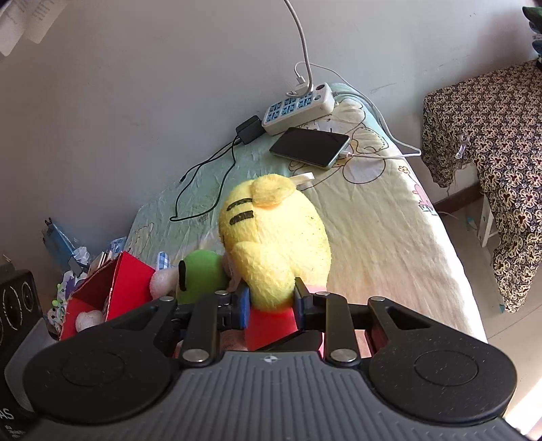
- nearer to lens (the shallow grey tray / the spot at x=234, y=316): Not in the image
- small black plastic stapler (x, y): Not visible
- the phone z-depth: 17.2 in
- real distance the spot at x=257, y=343 to the black adapter at x=248, y=128: 21.2 in
- power strip pixel: x=298, y=108
